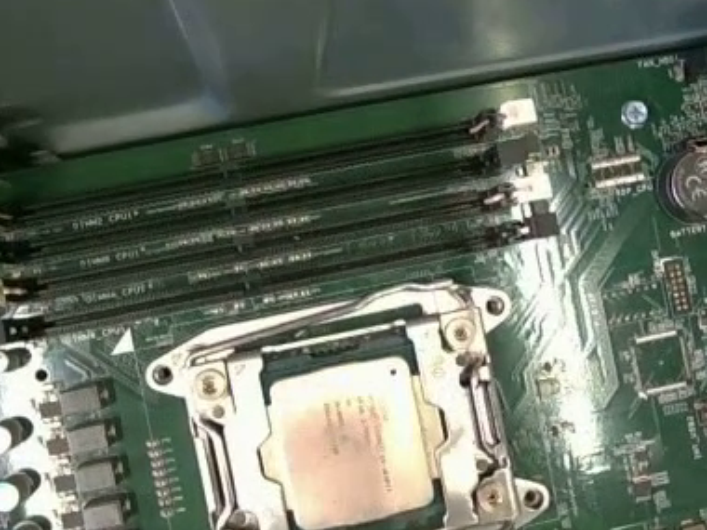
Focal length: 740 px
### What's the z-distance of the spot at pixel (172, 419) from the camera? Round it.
About 20 cm.

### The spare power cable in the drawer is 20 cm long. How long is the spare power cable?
20 cm

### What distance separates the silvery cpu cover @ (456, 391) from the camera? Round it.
About 20 cm.

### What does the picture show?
A close view of a green motherboard with a processor held in a metal socket frame, a row of long memory slots and a round coin battery.

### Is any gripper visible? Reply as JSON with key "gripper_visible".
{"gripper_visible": false}

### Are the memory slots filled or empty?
Empty

